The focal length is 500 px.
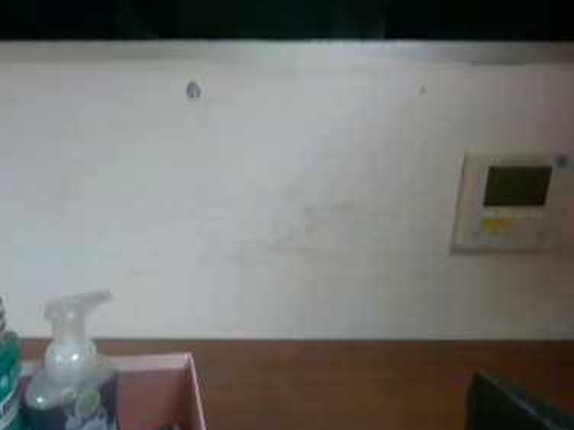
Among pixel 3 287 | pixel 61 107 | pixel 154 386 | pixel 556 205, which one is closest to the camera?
pixel 154 386

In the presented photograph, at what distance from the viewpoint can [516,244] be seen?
70.2cm

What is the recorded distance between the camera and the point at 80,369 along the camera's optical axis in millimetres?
379

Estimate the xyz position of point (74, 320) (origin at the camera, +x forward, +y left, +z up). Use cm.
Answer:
(37.2, 17.0, -8.5)

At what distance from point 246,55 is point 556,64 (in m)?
0.37

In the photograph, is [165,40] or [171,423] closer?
[171,423]

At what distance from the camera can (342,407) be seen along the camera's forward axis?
0.55 metres

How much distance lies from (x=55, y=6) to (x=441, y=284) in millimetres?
614

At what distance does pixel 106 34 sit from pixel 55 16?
65 millimetres

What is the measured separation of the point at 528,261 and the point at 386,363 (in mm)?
238

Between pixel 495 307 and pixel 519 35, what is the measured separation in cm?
35.4

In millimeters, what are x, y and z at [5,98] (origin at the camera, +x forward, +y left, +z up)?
(563, 345, 145)

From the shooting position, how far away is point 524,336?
0.75 metres

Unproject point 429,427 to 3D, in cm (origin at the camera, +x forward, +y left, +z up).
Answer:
(53.5, -14.4, -22.0)

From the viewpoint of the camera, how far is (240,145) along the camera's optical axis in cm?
62.6

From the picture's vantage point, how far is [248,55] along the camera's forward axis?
1.974ft

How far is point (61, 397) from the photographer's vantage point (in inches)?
14.51

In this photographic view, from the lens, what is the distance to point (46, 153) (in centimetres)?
58.8

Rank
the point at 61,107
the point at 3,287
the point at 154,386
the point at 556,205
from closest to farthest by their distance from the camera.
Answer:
the point at 154,386 < the point at 61,107 < the point at 3,287 < the point at 556,205

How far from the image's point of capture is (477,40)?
26.20 inches

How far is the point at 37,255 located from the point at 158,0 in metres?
0.36

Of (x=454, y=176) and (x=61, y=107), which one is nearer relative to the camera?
(x=61, y=107)
